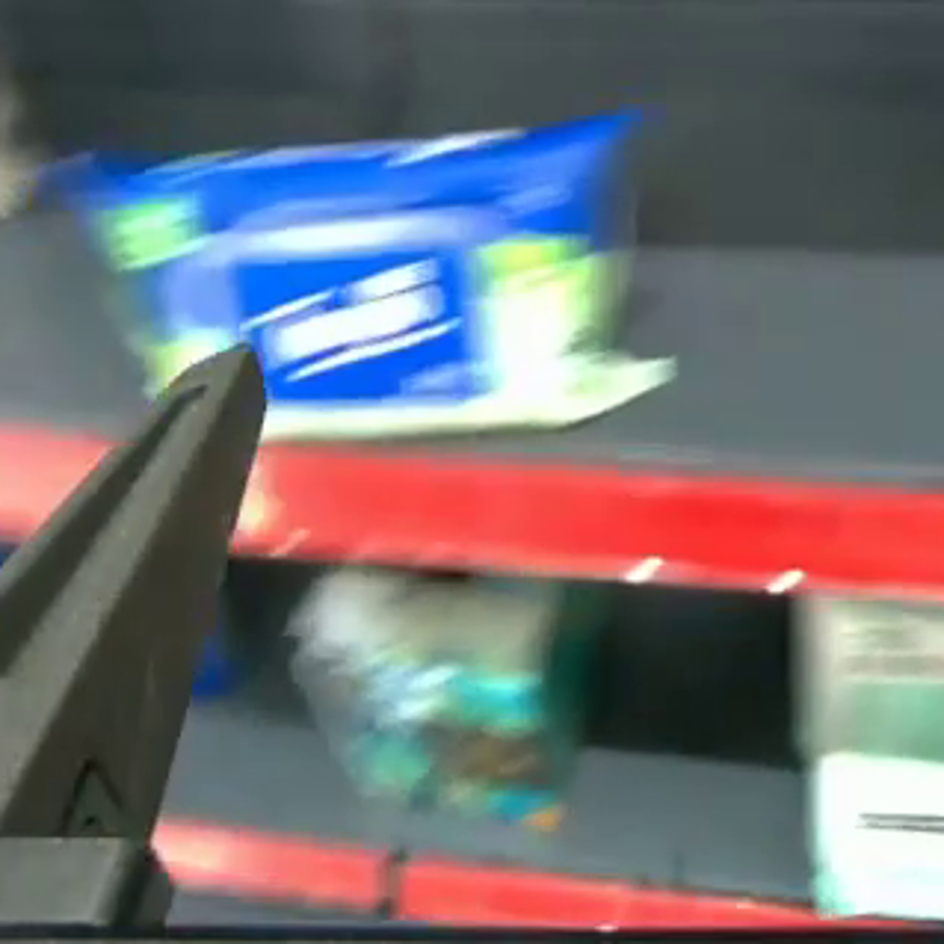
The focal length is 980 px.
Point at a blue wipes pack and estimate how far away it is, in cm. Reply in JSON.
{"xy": [403, 261], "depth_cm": 33.6}
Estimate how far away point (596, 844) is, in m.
0.647
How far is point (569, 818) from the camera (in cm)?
66.1
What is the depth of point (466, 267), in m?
0.336
